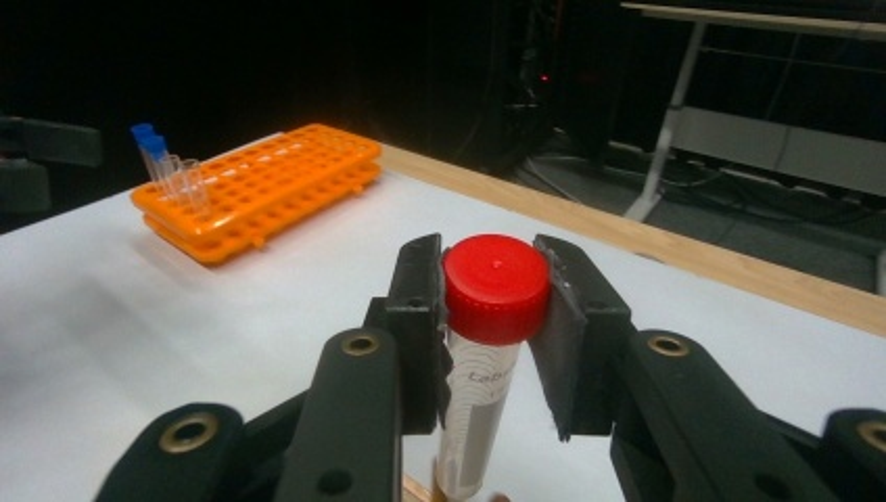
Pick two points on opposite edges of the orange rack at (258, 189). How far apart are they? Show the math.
True span: about 24.4 cm
Edges: (158, 234), (379, 150)
Span in the image = sqrt((379 - 158)^2 + (234 - 150)^2) = 236 px
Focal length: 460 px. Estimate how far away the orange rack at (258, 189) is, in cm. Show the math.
Depth = focal length * true span / span in the image = 460 * 24.4 / 236 = 47.6 cm
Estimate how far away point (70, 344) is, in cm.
34.5
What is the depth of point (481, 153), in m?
1.73
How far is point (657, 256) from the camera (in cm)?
47.9
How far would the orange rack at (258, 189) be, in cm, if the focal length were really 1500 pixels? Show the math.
Depth = focal length * true span / span in the image = 1500 * 24.4 / 236 = 155.1 cm
